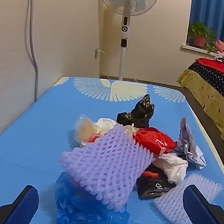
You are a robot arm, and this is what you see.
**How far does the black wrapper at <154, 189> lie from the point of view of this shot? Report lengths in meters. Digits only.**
0.259

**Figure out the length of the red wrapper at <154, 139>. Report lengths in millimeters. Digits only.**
65

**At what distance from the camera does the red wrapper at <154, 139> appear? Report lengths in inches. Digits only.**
11.5

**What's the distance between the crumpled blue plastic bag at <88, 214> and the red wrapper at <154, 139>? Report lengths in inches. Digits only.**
6.5

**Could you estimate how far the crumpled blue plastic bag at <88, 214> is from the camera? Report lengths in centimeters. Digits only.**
18.6

